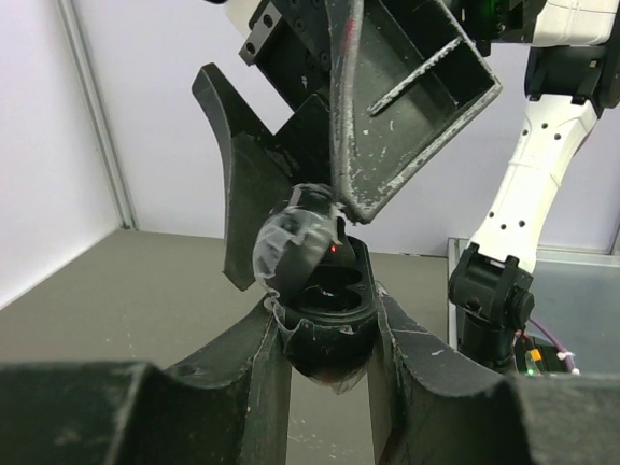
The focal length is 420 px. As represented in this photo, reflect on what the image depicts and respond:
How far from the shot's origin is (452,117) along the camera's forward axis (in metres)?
0.15

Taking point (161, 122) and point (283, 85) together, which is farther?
point (161, 122)

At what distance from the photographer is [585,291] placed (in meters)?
0.65

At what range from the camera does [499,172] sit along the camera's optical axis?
2.413 feet

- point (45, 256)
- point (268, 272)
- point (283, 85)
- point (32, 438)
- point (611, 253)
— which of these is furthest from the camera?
point (45, 256)

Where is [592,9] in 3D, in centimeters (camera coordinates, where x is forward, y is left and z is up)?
(36.8, -25.6, 20.2)

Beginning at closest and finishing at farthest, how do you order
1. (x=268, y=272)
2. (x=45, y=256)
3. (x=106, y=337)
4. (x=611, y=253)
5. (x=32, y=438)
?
(x=32, y=438) < (x=268, y=272) < (x=106, y=337) < (x=611, y=253) < (x=45, y=256)

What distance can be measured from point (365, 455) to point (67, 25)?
891mm

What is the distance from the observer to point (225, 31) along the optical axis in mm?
750

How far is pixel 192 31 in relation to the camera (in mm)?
767

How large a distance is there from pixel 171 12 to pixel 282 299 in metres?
0.80

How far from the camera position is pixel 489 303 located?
1.451 ft

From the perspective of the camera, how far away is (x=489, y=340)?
482 millimetres

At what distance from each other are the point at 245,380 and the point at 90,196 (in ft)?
3.16

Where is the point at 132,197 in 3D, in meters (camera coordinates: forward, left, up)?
(0.981, 0.406, 0.080)

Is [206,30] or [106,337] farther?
[206,30]

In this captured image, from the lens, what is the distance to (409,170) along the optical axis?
5.08 inches

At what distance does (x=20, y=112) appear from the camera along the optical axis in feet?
2.45

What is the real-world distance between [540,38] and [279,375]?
0.37m

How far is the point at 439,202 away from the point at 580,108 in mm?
376

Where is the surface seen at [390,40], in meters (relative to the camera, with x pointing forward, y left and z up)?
(0.147, -0.028, 0.067)

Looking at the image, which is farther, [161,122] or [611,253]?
[161,122]

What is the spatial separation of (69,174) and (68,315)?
0.32m
